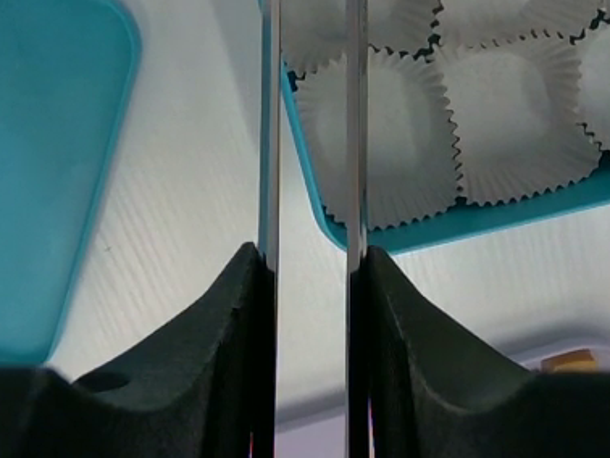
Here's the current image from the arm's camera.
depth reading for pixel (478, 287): 12 in.
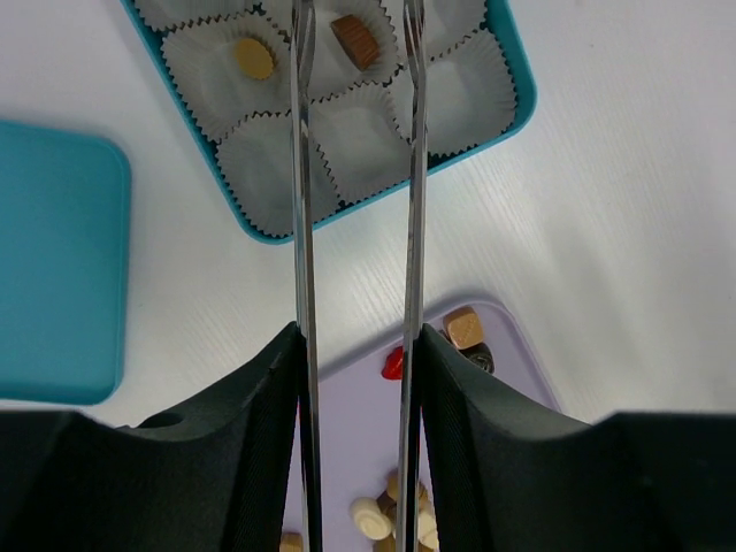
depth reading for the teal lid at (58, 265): 12 in.
